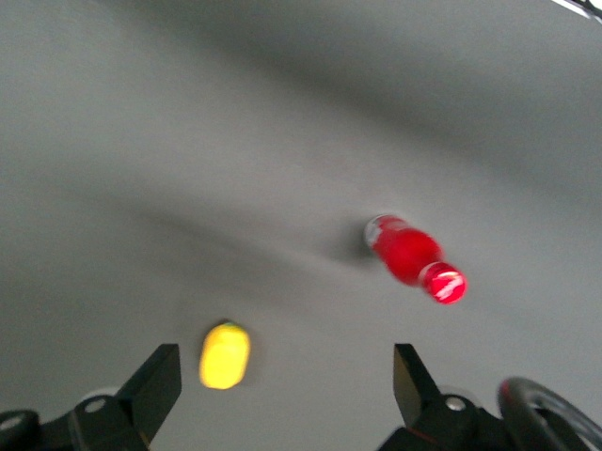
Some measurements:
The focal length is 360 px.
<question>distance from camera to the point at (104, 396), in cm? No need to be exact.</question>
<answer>10cm</answer>
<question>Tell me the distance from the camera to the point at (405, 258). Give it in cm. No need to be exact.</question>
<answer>30cm</answer>
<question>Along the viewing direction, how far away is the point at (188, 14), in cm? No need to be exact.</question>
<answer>39cm</answer>
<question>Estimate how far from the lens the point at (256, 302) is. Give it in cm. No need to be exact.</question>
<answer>44cm</answer>
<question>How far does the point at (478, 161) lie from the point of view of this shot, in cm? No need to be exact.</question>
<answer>43cm</answer>
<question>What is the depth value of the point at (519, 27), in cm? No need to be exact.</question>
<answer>41cm</answer>
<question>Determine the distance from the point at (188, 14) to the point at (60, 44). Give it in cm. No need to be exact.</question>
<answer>14cm</answer>
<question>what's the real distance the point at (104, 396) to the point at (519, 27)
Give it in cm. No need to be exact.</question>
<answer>51cm</answer>
